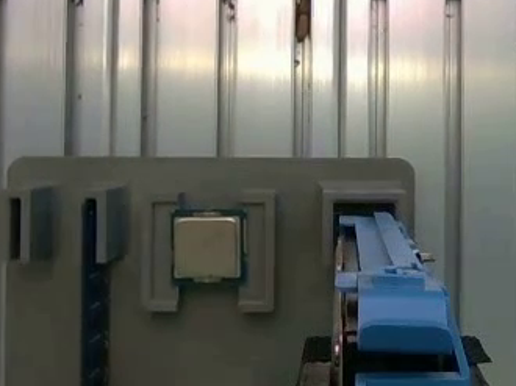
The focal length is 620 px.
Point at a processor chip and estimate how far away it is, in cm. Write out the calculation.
Position in the image: (207, 246)
Edge pixels: (207, 213), (207, 282)
Size in the image = 282 - 213 = 69 px
True size ~ 3.4 cm
Distance from the camera = focal length * true size / size in the image = 620 * 3.4 / 69 = 30.6 cm
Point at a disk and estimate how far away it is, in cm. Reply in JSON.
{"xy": [397, 368], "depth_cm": 12.2}
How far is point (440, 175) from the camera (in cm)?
32.7
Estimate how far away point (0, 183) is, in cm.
32.2
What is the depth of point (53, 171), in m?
0.31
